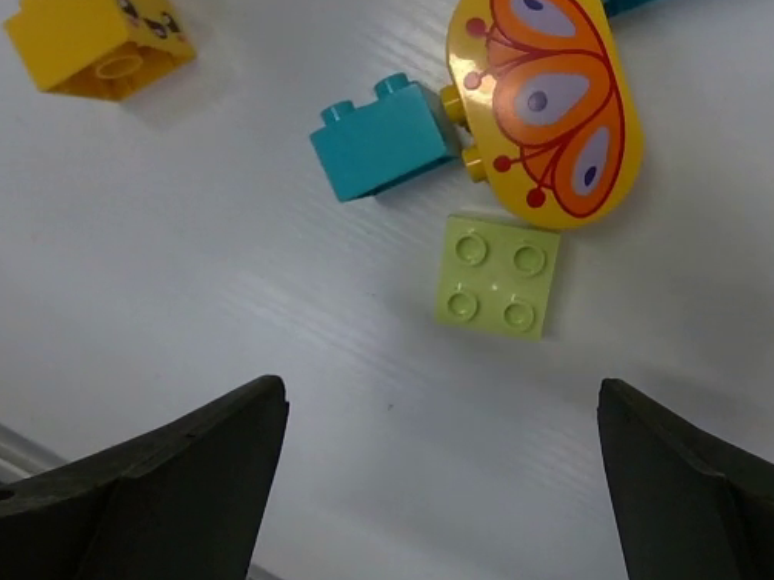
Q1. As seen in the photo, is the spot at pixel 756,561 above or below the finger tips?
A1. below

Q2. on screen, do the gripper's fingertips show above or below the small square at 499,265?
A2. below

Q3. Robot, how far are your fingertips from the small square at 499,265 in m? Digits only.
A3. 0.040

